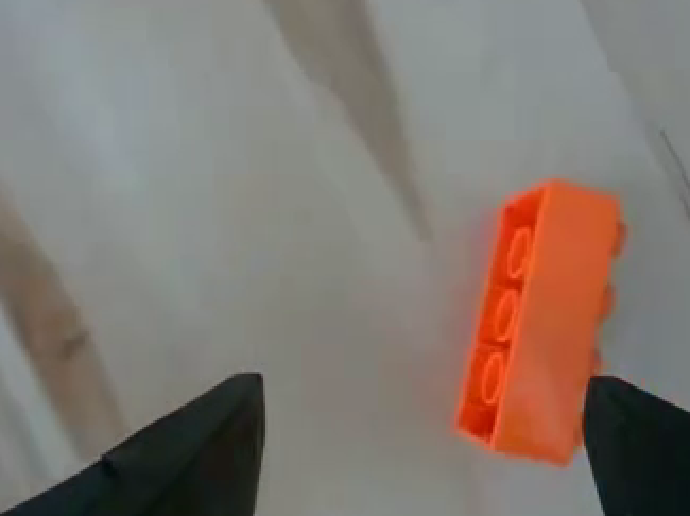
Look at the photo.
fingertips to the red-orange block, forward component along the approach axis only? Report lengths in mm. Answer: Around 45 mm forward.
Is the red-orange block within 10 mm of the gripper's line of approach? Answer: no
